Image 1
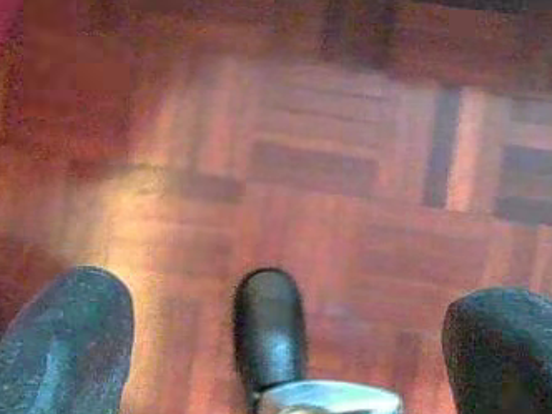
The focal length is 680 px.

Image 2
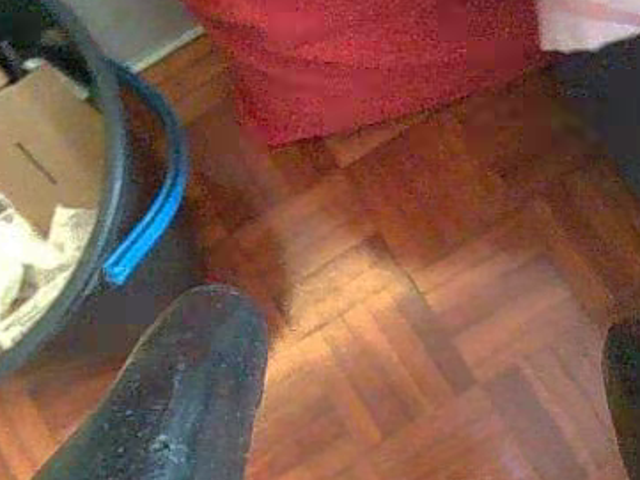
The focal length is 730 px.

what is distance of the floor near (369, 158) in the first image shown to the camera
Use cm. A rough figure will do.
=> approx. 70 centimeters
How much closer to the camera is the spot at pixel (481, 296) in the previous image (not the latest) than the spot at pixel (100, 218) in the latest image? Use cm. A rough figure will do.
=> 36 centimeters
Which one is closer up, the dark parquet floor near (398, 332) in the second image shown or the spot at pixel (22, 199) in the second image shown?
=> the spot at pixel (22, 199) in the second image shown
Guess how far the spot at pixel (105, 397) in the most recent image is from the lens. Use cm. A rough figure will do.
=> approx. 7 centimeters
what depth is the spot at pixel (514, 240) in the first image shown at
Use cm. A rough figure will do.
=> approx. 69 centimeters
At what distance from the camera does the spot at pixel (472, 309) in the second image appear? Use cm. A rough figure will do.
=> approx. 66 centimeters
